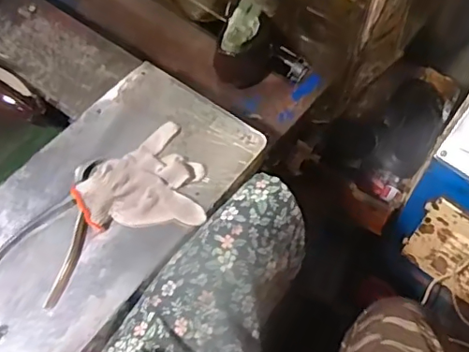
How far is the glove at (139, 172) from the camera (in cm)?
64.0
